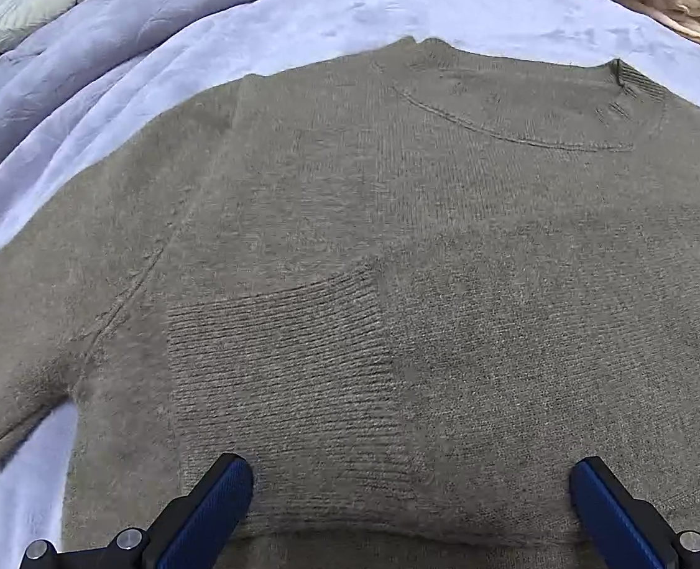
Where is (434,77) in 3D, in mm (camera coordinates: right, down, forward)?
(40, -111, 179)

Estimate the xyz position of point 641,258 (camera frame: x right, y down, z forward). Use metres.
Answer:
(0.107, -0.014, 0.113)

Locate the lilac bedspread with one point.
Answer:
(529, 16)

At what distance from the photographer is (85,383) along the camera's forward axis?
12.4 cm

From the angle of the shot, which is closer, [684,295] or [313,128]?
[684,295]

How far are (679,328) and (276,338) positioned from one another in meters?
0.139

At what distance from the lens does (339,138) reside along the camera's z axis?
0.521 ft

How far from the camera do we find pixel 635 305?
0.105 meters

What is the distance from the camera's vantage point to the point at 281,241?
0.453 feet

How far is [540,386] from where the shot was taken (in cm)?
10.0

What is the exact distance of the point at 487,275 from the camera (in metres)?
0.119

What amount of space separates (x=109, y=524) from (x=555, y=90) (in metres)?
0.282

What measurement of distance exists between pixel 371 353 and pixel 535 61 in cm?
20.1

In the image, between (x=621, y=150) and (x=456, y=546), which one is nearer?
(x=456, y=546)

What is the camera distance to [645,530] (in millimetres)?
51

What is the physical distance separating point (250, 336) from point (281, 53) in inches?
7.12

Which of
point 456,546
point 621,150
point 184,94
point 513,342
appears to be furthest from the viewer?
point 184,94

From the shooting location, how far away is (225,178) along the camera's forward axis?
0.157 m

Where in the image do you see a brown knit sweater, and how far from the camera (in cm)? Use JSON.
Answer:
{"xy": [436, 271], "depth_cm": 12.2}
